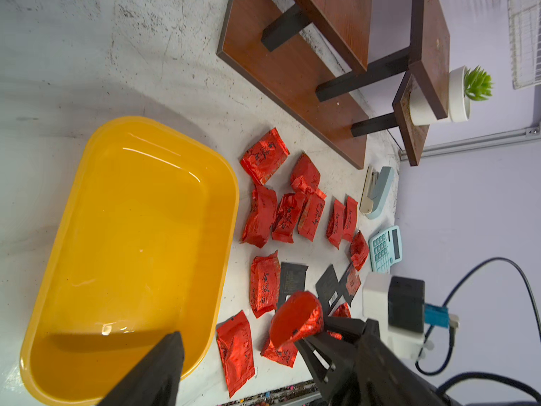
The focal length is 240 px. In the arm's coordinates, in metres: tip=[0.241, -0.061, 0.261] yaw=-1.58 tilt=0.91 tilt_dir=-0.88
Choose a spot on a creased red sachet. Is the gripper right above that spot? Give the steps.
Creased red sachet: pixel (292, 200)
Going straight down, the gripper lands at: (118, 270)
Gap right in the picture: about 0.263 m
Gap up in the picture: about 0.090 m
Picture right, in the arm's axes = (cos(yaw), sin(yaw)) = (cos(-1.58), sin(-1.58)) = (-0.009, -1.000)
Picture up, in the arm's axes = (-sin(yaw), cos(yaw)) = (1.000, -0.009)
Move = gap right * picture right + gap up * picture up = 0.263 * (-0.009, -1.000) + 0.090 * (1.000, -0.009) = (0.088, -0.264) m
Goal = tip + move = (0.241, -0.061) + (0.088, -0.264) = (0.329, -0.325) m
Distance to move = sqrt(0.088^2 + (-0.264)^2) = 0.278 m
Lined up (within 0.02 m)? 0.278 >= 0.02, so no
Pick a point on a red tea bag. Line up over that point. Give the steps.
Red tea bag: pixel (263, 203)
Going straight down, the gripper lands at: (118, 270)
Gap right in the picture: about 0.192 m
Gap up in the picture: about 0.081 m
Picture right, in the arm's axes = (cos(yaw), sin(yaw)) = (cos(-1.58), sin(-1.58)) = (-0.009, -1.000)
Picture up, in the arm's axes = (-sin(yaw), cos(yaw)) = (1.000, -0.009)
Move = gap right * picture right + gap up * picture up = 0.192 * (-0.009, -1.000) + 0.081 * (1.000, -0.009) = (0.079, -0.193) m
Goal = tip + move = (0.241, -0.061) + (0.079, -0.193) = (0.320, -0.254) m
Distance to move = sqrt(0.079^2 + (-0.193)^2) = 0.209 m
Lined up already (within 0.02 m)? 0.209 >= 0.02, so no
